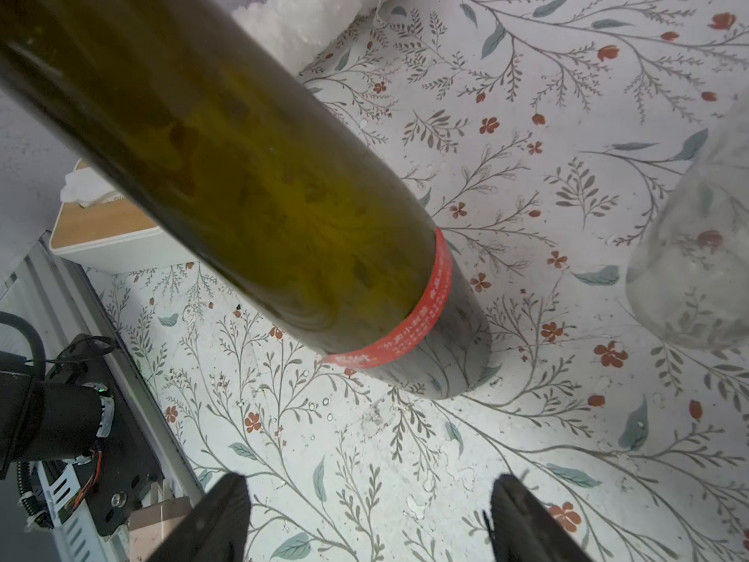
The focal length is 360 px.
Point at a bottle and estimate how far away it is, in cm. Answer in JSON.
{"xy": [119, 52], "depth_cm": 7.6}
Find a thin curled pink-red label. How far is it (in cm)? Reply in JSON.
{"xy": [411, 331], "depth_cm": 14.7}
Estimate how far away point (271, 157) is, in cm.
9.6
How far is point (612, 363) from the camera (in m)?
0.232
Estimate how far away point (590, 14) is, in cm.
32.0
